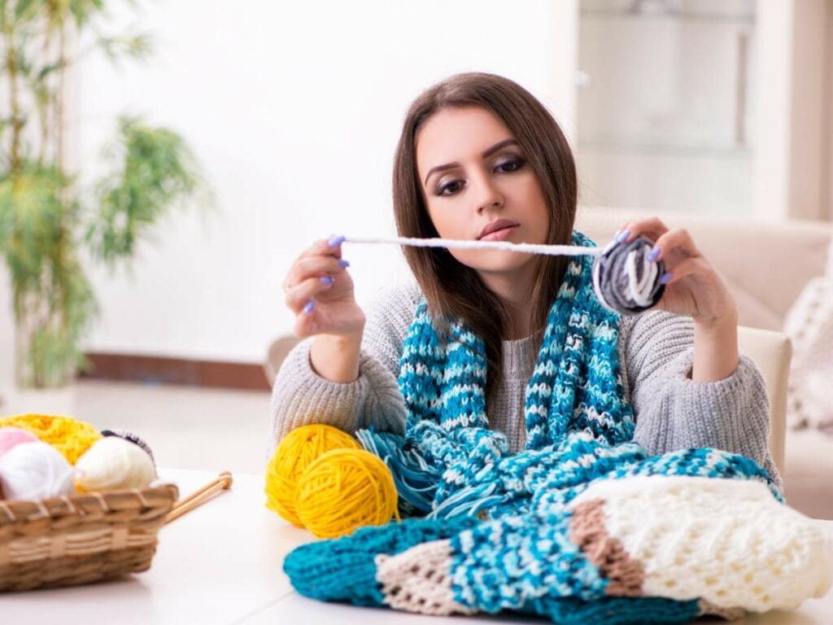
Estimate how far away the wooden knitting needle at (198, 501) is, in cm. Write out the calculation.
Opposite edges: (164, 521), (232, 475)
Actual size ~ 8.0 cm
Size in pixels = sqrt((232 - 164)**2 + (521 - 475)**2) = 82 px
Focal length ~ 1730 px
Depth = focal length * actual size / size in pixels = 1730 * 8.0 / 82 = 168.8 cm
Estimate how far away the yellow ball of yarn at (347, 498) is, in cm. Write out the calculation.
Opposite edges: (297, 494), (397, 494)
Actual size ~ 9.1 cm
Size in pixels = 397 - 297 = 100 px
Depth = focal length * actual size / size in pixels = 1730 * 9.1 / 100 = 157.4 cm
